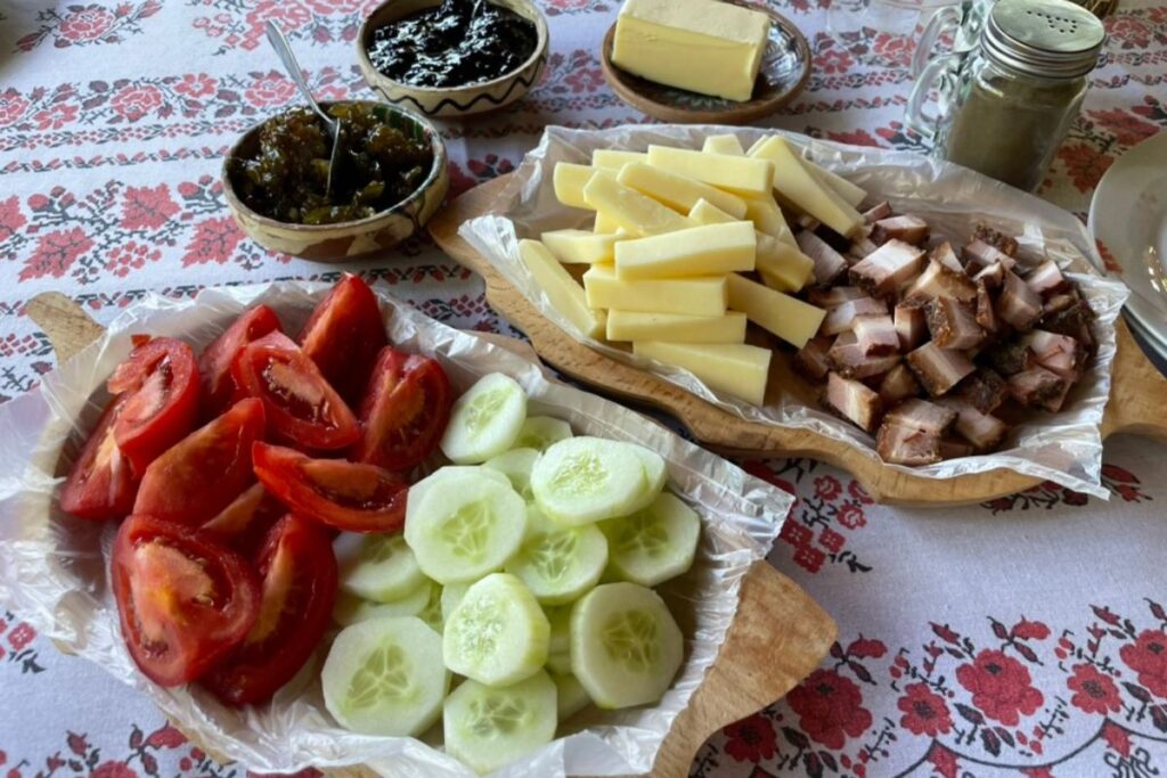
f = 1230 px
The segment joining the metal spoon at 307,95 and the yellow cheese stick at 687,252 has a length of 223mm.
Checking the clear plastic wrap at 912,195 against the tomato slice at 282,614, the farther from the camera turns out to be the clear plastic wrap.
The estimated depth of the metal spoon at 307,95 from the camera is 643mm.
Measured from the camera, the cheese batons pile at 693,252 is 578mm away.
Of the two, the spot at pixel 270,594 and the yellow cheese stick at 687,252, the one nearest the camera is the spot at pixel 270,594.
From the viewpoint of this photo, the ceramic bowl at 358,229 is 611mm away.
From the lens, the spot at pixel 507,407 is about 540mm away.
